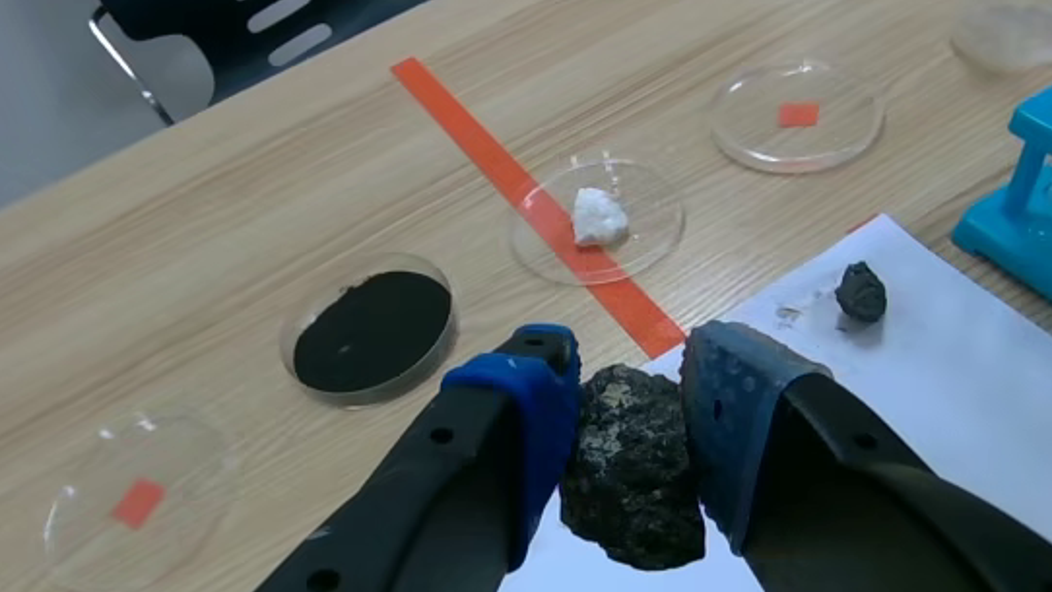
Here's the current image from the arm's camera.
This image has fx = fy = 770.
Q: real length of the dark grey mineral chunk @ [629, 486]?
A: 0.037 metres
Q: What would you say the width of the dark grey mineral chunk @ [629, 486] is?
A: 0.021 metres
